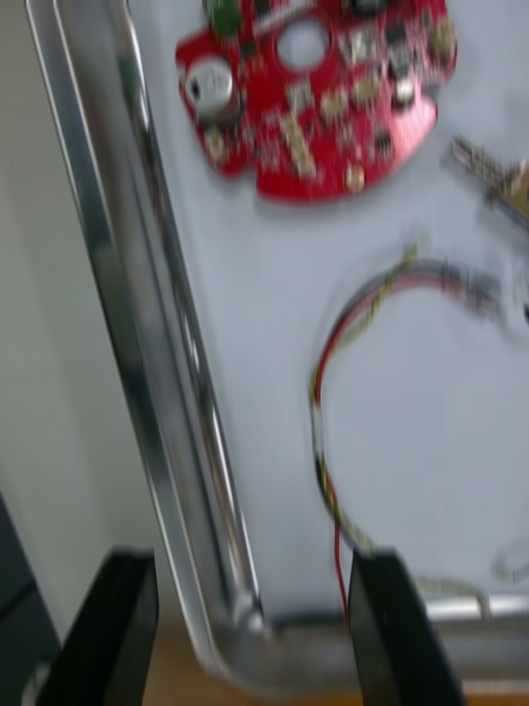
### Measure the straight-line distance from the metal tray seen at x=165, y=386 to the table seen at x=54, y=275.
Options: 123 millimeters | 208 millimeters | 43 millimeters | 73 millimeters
73 millimeters

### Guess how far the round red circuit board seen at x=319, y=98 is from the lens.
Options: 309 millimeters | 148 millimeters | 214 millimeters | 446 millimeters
148 millimeters

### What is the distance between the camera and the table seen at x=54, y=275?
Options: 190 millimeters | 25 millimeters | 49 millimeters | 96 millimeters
190 millimeters

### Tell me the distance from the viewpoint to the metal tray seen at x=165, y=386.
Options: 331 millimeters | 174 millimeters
174 millimeters

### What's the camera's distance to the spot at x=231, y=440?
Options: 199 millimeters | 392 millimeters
199 millimeters

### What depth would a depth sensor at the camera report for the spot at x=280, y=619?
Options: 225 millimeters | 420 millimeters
225 millimeters

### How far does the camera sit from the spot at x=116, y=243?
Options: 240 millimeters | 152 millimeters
152 millimeters

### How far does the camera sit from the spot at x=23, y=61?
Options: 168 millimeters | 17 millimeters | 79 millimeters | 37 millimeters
168 millimeters

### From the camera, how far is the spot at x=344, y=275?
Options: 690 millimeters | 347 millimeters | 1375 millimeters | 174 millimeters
174 millimeters

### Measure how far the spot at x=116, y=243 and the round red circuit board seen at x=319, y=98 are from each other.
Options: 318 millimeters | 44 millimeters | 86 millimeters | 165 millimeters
86 millimeters

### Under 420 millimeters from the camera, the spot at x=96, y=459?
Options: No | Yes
Yes

